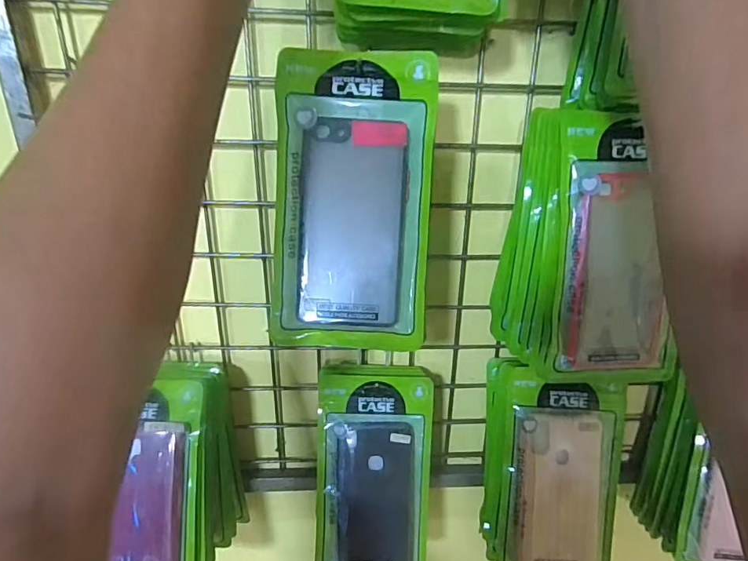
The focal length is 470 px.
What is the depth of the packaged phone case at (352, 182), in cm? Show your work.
Edge pixels: (358, 52), (349, 349)
True size ≈ 21.2 cm
Apparent size = sqrt((358 - 349)^2 + (349 - 52)^2) = 297 px
Distance from the camera = focal length * true size / apparent size = 470 * 21.2 / 297 = 33.5 cm
